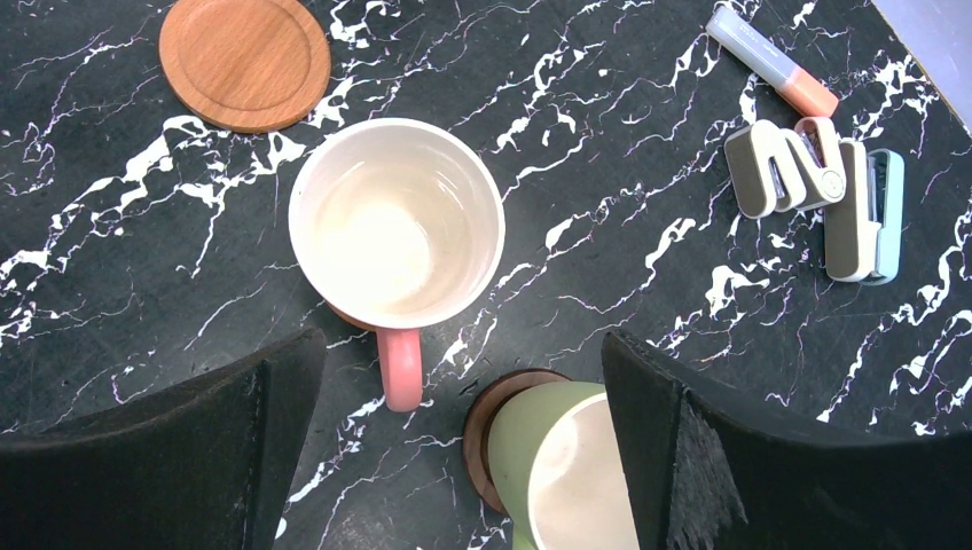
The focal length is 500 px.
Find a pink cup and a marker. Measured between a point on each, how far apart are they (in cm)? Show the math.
Pink cup: at (396, 205), depth ≈ 28.0 cm
Marker: at (741, 39), depth ≈ 36.5 cm
Offset across the image ≈ 27.6 cm
Depth offset = 36.5 - 28.0 = 8.5 cm
Straight-line distance = √(offset across the image² + depth offset²) = √(27.6² + 8.5²) = 28.9 cm
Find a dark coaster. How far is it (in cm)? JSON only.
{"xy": [520, 377], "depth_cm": 30.2}
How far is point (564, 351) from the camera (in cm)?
31.8
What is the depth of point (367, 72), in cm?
30.4
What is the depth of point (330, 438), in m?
0.277
